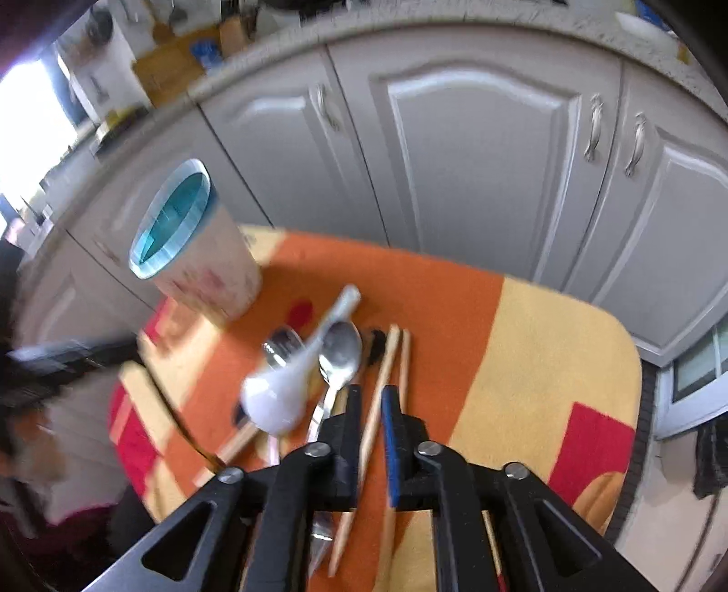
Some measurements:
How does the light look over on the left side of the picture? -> Very bright light at the upper left washes out part of the picture.
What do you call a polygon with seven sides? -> A polygon with seven sides is called a heptagon.
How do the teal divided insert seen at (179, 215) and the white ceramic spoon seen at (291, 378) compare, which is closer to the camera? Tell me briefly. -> The white ceramic spoon sits closer.
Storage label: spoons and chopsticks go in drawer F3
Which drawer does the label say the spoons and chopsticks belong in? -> Drawer F3
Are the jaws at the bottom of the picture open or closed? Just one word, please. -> Open
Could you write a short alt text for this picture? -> A wrist-camera view of a kitchen table with spoons, wooden sticks and a utensil cup on a colourful tablecloth.
